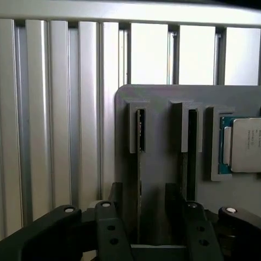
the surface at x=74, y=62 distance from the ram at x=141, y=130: 0.079 m.
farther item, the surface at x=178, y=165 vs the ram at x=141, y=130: The surface at x=178, y=165.
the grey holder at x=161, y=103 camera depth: 0.171 m.
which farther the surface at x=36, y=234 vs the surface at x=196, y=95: The surface at x=196, y=95.
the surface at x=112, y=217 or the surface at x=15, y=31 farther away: The surface at x=15, y=31.
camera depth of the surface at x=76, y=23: 0.171 m.
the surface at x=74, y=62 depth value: 0.172 m.
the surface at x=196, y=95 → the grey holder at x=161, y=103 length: 0.029 m.
